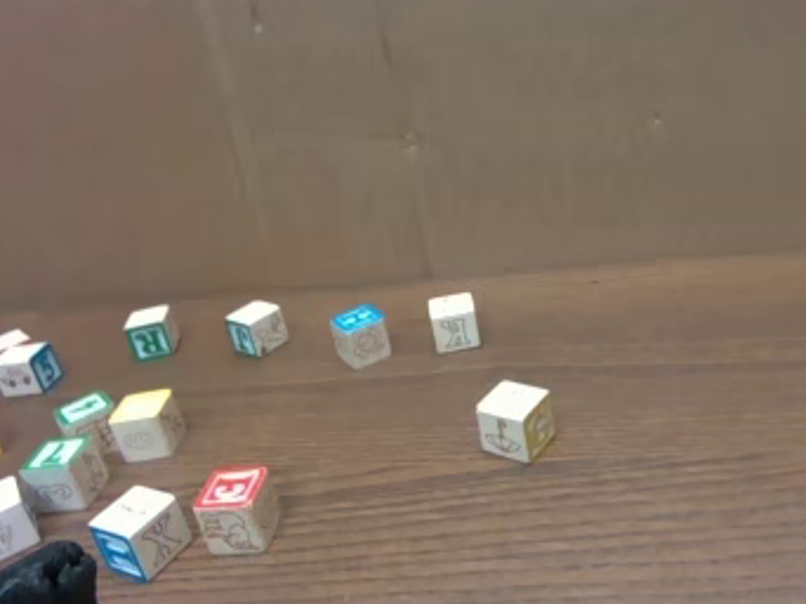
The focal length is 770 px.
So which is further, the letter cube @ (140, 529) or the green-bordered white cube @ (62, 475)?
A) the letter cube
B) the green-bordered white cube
B
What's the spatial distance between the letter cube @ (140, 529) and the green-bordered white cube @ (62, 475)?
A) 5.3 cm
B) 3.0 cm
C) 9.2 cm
C
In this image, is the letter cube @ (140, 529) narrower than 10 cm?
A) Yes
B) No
A
